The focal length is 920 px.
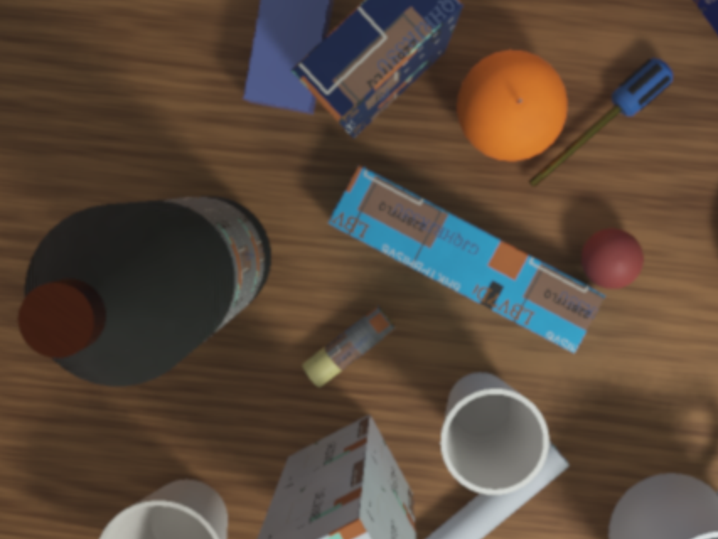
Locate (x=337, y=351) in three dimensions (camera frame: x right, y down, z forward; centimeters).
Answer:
(-1.5, 5.8, 66.0)

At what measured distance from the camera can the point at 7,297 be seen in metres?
0.686

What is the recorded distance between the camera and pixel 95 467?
2.282 ft

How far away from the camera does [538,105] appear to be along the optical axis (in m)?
0.592

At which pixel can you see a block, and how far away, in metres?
(285, 42), 0.628 metres

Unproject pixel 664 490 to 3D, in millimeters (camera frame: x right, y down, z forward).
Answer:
(216, 156, 649)

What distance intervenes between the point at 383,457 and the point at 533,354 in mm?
134

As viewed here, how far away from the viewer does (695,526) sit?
58.2 cm

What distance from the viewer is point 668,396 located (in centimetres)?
67.4

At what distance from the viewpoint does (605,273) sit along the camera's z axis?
629 millimetres

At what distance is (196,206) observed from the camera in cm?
54.0

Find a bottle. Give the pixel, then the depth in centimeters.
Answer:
[140, 285], 40.7 centimeters

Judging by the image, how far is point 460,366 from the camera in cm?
67.8

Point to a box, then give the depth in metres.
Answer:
(381, 46), 0.479 metres
